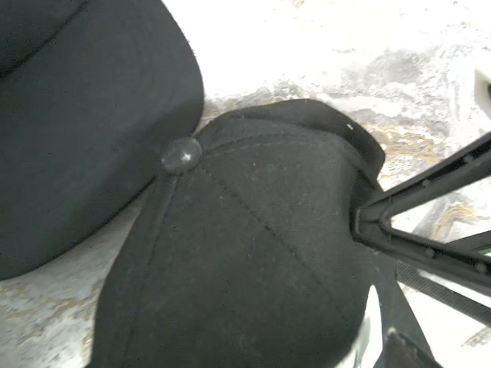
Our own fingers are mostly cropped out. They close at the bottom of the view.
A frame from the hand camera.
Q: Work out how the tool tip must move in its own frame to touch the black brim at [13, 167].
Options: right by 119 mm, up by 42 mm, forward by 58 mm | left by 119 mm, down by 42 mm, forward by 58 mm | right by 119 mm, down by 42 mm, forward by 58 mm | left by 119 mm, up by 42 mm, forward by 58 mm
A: left by 119 mm, up by 42 mm, forward by 58 mm
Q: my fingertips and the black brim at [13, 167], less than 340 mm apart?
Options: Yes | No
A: Yes
